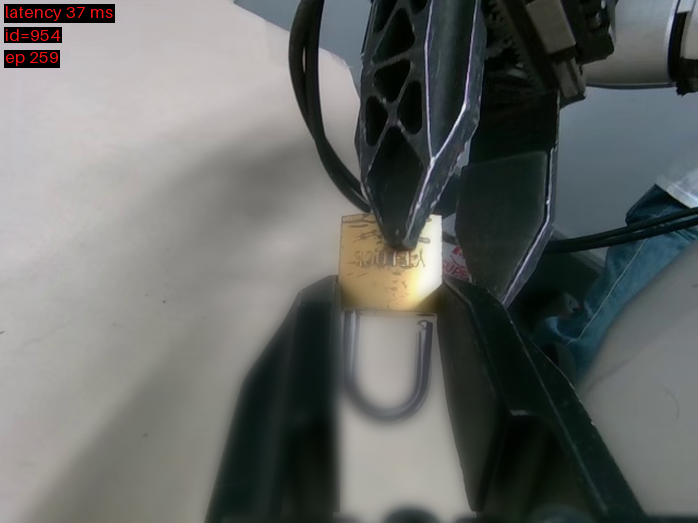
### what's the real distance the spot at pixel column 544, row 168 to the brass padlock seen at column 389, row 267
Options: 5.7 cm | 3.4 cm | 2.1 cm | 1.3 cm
5.7 cm

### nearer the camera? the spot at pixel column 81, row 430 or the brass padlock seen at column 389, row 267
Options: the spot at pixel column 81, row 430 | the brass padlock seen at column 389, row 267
the brass padlock seen at column 389, row 267

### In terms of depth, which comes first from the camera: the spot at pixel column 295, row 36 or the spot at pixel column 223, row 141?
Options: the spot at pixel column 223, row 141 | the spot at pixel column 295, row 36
the spot at pixel column 295, row 36

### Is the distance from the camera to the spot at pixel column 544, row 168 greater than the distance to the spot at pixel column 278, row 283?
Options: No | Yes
No

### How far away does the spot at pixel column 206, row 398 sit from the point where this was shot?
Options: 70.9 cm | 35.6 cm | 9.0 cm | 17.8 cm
17.8 cm

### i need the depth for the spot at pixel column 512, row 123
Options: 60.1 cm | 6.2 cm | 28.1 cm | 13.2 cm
13.2 cm

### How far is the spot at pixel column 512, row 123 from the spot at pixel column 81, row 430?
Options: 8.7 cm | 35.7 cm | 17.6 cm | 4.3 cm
17.6 cm

